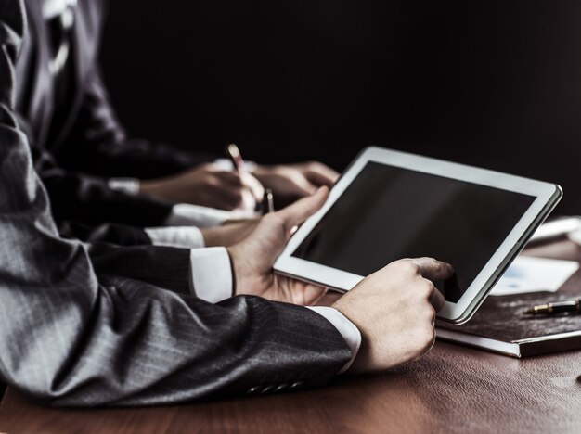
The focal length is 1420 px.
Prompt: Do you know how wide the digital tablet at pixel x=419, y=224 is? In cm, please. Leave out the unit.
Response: 14

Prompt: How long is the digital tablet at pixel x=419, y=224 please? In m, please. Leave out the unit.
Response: 0.23

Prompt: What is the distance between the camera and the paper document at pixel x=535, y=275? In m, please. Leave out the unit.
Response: 1.38

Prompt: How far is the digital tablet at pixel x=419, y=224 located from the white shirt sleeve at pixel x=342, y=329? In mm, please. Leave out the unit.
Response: 162

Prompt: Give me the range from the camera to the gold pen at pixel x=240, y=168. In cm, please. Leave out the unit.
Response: 168

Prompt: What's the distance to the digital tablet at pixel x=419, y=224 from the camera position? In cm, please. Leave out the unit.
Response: 123

